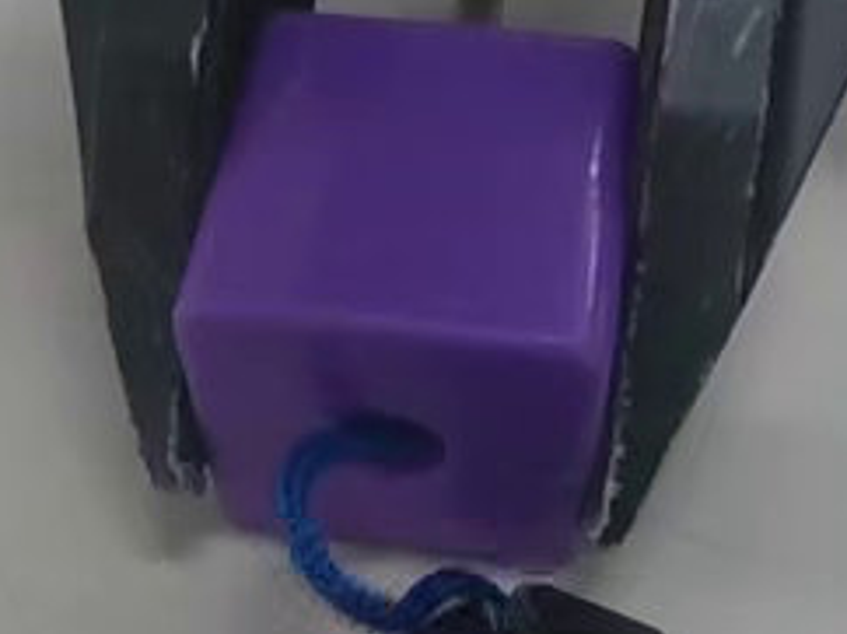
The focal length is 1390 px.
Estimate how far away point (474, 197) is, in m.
0.094
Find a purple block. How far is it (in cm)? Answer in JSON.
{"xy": [411, 236], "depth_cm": 9.3}
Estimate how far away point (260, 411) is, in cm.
9.6
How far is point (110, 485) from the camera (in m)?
0.116
